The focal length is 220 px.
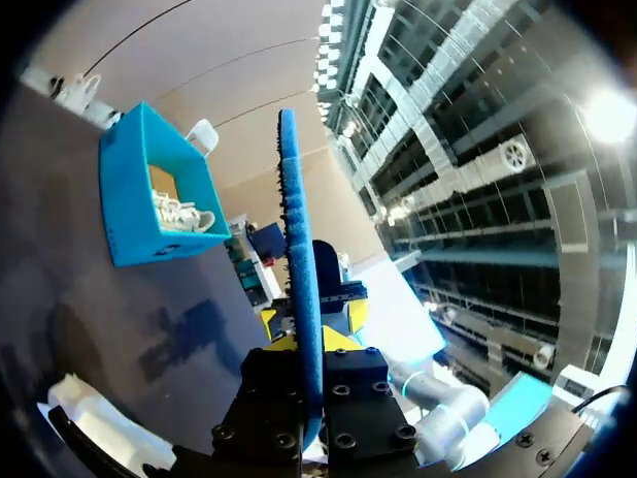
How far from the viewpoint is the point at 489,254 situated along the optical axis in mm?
4489

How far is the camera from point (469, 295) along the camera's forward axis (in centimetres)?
551.9

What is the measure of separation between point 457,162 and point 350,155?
4.272 metres

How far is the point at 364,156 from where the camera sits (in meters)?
7.749

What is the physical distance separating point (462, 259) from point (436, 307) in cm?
261.3

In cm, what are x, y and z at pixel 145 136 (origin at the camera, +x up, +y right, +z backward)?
(25.3, -42.1, -36.3)

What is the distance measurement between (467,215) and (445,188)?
1.060 metres

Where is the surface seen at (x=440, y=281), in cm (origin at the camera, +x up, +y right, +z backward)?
(-147.8, 433.5, -677.4)

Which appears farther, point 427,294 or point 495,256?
point 427,294

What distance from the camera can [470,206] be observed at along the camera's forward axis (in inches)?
195.41

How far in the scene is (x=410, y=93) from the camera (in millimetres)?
4333

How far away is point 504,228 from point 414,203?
3.130m

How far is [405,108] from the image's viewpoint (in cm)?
480.6

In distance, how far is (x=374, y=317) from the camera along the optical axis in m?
1.809

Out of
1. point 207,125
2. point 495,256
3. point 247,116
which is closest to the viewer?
point 207,125

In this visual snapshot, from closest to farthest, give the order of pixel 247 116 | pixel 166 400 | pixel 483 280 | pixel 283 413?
pixel 283 413 < pixel 166 400 < pixel 247 116 < pixel 483 280

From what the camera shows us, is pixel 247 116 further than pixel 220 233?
Yes

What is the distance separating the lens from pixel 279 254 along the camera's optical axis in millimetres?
1832

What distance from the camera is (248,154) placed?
2405mm

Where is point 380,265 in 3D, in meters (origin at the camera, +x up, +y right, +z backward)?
(-0.264, 0.617, -2.087)

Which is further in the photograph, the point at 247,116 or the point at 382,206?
the point at 382,206

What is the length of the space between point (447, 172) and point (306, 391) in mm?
6060

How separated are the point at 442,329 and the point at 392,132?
7.090 meters
